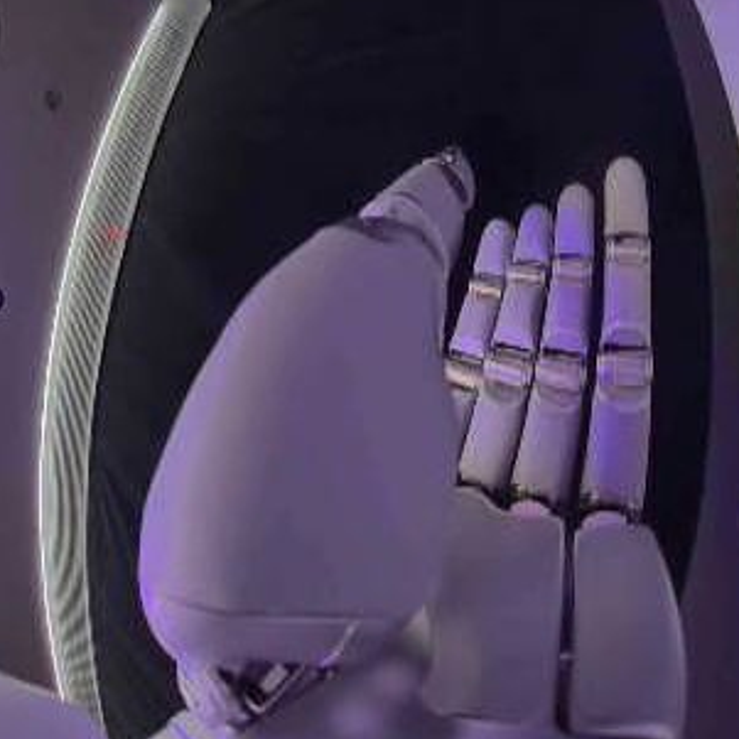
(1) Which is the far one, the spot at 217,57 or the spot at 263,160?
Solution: the spot at 217,57
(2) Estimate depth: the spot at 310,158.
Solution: 26.0 inches
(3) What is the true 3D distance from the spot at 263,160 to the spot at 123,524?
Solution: 42.7 inches
